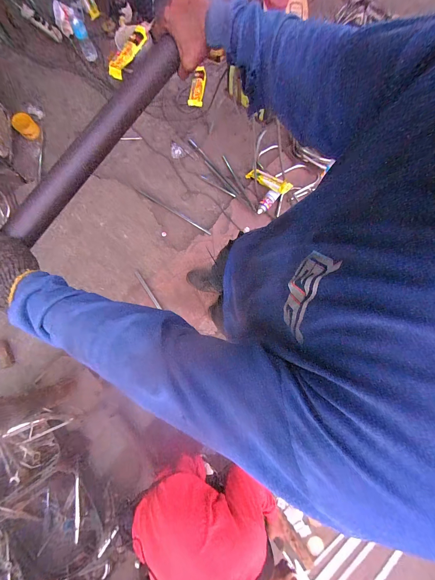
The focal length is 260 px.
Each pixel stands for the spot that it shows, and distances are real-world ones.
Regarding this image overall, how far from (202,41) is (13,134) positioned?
6.122 ft

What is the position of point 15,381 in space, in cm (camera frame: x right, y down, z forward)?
(-106.7, 48.5, 136.1)

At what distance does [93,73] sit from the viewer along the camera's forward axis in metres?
1.714

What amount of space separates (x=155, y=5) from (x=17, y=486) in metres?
3.018

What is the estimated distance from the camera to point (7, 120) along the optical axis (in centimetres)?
158.7

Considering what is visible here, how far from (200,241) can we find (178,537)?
3.924 feet

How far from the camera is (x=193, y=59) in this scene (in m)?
0.444

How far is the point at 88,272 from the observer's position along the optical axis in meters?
1.398

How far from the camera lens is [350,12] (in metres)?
1.685

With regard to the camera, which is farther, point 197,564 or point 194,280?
point 194,280

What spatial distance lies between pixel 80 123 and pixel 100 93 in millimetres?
241

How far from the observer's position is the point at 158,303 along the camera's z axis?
1.364 metres

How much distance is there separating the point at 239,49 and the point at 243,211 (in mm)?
1082

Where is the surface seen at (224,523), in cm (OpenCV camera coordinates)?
(2.2, 73.7, 81.2)

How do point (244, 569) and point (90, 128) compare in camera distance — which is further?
point (90, 128)

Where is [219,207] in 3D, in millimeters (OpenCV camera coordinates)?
(13, -475, 1482)

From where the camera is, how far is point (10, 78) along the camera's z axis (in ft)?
5.145

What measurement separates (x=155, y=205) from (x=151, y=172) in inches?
9.39

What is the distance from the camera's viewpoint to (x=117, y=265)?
144.5 cm

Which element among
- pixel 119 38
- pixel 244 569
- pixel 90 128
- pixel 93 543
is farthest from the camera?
pixel 90 128

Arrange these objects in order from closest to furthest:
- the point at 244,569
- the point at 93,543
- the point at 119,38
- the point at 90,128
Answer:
the point at 244,569 < the point at 93,543 < the point at 119,38 < the point at 90,128

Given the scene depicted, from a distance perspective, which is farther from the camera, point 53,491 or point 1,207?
point 1,207

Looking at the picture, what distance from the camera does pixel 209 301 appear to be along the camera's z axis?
1.349 meters
